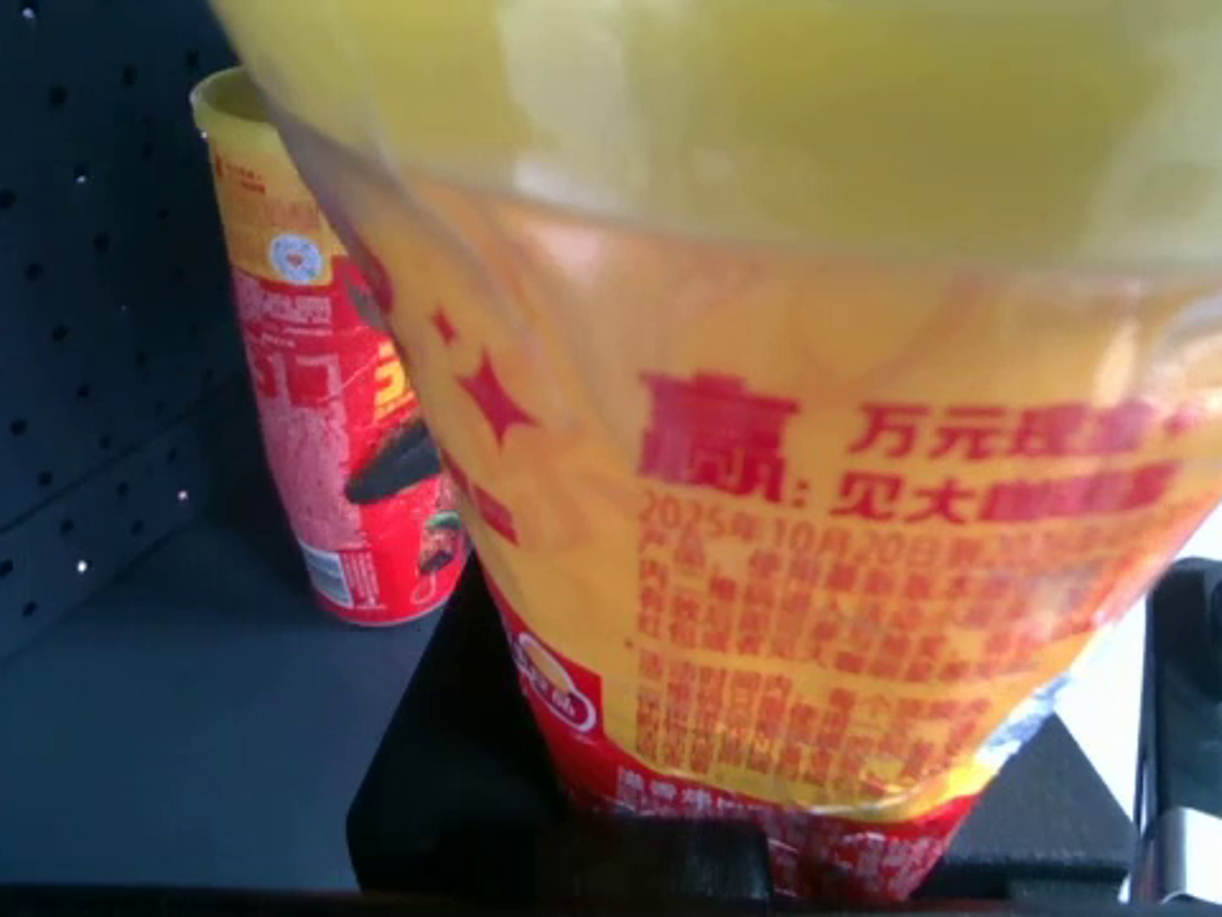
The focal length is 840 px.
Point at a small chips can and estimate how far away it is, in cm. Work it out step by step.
Location: (332, 436)
Edges: (216, 73), (408, 619)
Size in the image = √((408 - 216)² + (619 - 73)²) = 579 px
Actual size ≈ 18.5 cm
Distance from the camera = focal length · actual size / size in the image = 840 · 18.5 / 579 = 26.8 cm
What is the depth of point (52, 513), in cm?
27.2
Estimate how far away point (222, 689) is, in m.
0.279
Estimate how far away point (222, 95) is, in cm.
20.3
